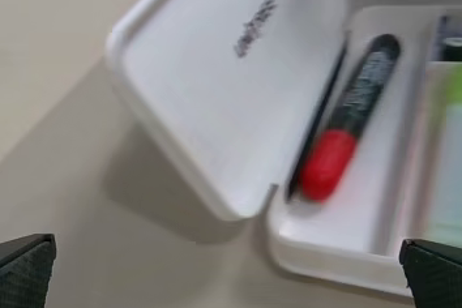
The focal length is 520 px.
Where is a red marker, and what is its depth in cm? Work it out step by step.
Location: (333, 149)
Edges: (334, 108), (365, 124)
Apparent size = sqrt((365 - 334)^2 + (124 - 108)^2) = 35 px
Physical size: about 1.6 cm
Distance = focal length * physical size / apparent size = 520 * 1.6 / 35 = 23.8 cm
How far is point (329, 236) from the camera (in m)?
0.21
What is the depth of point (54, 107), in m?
0.33
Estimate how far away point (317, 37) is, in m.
0.27
